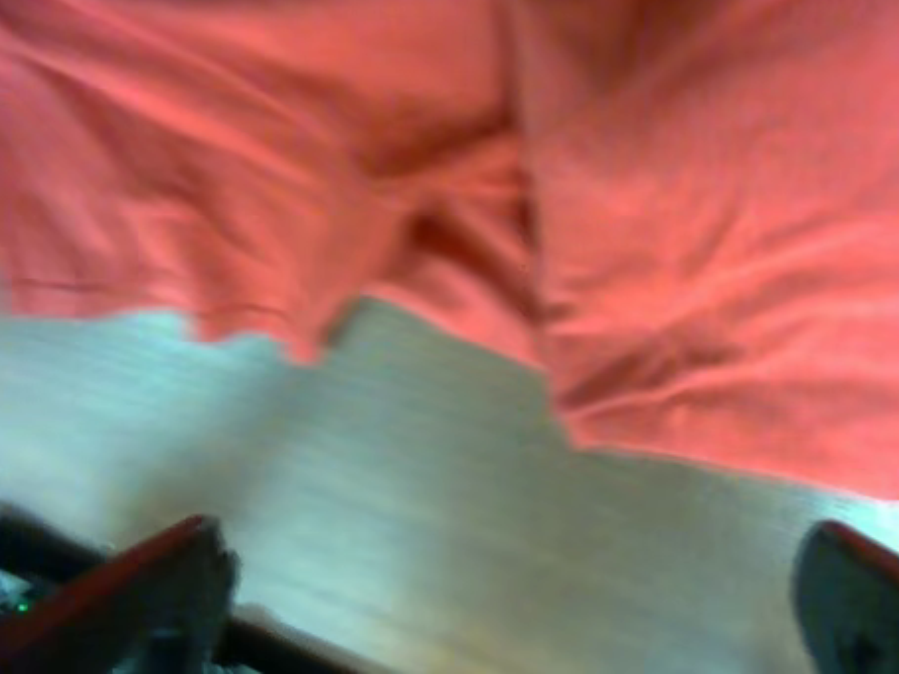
Input: Give me the range from the camera to the cloth @ (700, 176). Tell me briefly.
Output: Approximately 0.153 m.
Input: Tell me the sideways distance I'd have to cover to line up with the cloth @ (700, 176). Tell me briefly.
Output: My estimate is 0.045 m right.
Input: camera view, up or down, to get the fingers pointed at the cloth @ (700, 176)
Tell me briefly.
Output: Move up in the image.
